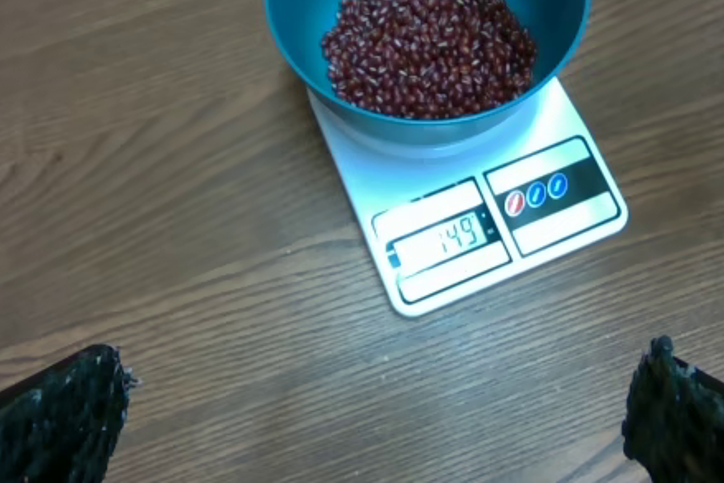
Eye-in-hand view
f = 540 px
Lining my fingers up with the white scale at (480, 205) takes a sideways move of 5.6 cm right.
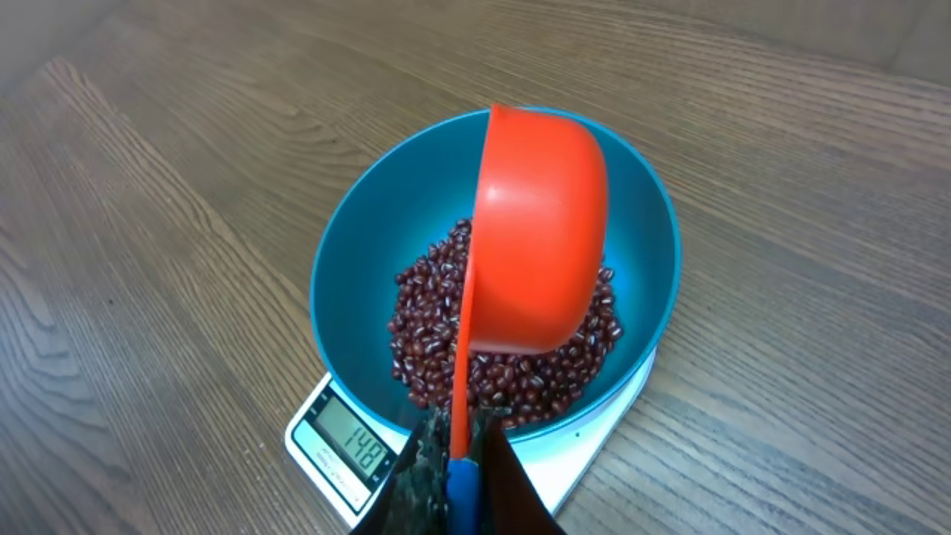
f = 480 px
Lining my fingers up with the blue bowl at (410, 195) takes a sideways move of 3.6 cm left.
